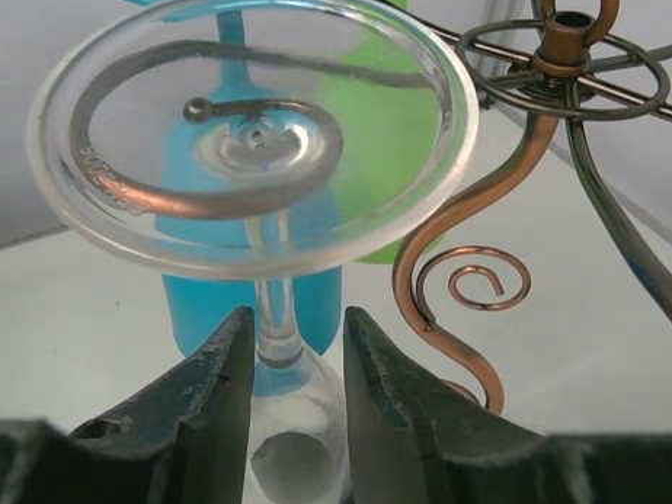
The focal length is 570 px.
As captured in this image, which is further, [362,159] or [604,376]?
[604,376]

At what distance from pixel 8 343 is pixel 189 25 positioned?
43.6cm

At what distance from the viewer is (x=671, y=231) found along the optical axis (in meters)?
0.607

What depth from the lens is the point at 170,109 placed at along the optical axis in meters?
0.109

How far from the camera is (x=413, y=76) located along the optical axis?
111 millimetres

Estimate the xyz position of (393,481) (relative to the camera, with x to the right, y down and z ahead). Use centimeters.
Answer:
(0.7, 3.0, 7.3)

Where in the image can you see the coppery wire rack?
(570, 32)

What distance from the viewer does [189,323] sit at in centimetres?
23.2

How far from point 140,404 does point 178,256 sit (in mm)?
23

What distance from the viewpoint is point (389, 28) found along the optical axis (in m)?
0.117

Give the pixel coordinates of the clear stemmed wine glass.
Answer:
(258, 217)

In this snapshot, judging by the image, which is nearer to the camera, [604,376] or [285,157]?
[285,157]

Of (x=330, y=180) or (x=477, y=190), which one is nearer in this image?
(x=330, y=180)

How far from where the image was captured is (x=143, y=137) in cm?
10.3

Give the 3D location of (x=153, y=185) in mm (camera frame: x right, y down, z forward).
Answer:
(-32, -12, 97)

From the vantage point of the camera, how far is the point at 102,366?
44.8 cm

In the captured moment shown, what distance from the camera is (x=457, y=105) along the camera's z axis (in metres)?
0.104

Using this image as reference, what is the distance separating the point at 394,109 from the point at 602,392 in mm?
424

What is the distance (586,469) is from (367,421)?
66 mm
